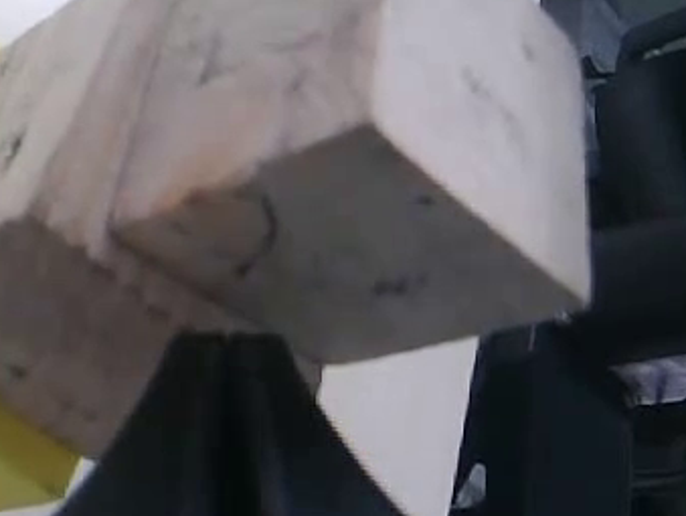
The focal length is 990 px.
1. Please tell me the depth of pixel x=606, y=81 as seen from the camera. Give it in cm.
Pixel x=606, y=81 sits about 153.3 centimetres away.
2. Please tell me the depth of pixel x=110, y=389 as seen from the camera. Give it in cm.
Pixel x=110, y=389 sits about 13.8 centimetres away.
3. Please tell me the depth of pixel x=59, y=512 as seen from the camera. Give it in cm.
Pixel x=59, y=512 sits about 7.9 centimetres away.
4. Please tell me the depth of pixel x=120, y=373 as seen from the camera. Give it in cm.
Pixel x=120, y=373 sits about 13.3 centimetres away.
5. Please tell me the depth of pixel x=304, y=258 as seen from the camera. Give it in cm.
Pixel x=304, y=258 sits about 11.0 centimetres away.
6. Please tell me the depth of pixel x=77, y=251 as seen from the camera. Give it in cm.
Pixel x=77, y=251 sits about 11.2 centimetres away.
